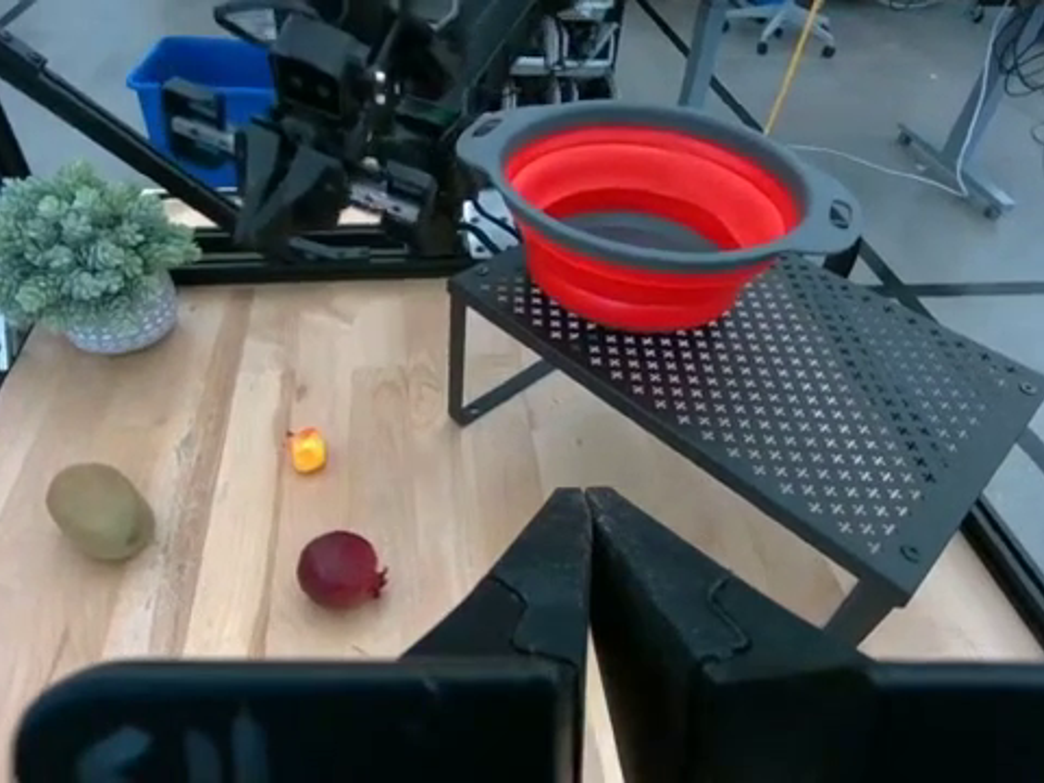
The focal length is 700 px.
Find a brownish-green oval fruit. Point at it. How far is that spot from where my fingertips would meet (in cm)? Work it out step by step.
Where the fingertips would meet: at (578, 516), depth: about 10.9 cm
Brownish-green oval fruit: at (96, 503), depth: about 43.6 cm
Forward = object depth - fingertip depth = 43.6 - 10.9 = 32.7 cm
Right of the fingertips: about -27.0 cm
Down from the fingertips: about 4.8 cm
Distance = sqrt(forward^2 + right^2 + down^2) = sqrt(32.7^2 + (-27.0)^2 + 4.8^2) = 42.7 cm
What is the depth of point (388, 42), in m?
0.472
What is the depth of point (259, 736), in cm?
3.5
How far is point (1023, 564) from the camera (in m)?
0.475
